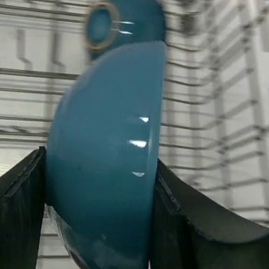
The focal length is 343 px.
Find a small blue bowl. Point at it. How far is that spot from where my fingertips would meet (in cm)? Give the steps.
Where the fingertips would meet: at (95, 158), depth ≈ 14.9 cm
Small blue bowl: at (122, 16), depth ≈ 41.0 cm
Ahead = object depth − fingertip depth = 41.0 − 14.9 = 26.1 cm
Right of the fingertips ≈ 2.3 cm
Down from the fingertips ≈ -13.8 cm
Straight-line distance = √(ahead² + right² + down²) = √(26.1² + 2.3² + (-13.8)²) = 29.6 cm
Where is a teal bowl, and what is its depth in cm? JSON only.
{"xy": [106, 159], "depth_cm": 11.6}
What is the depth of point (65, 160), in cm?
12.5
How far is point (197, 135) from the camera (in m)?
0.535
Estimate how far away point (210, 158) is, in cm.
52.9
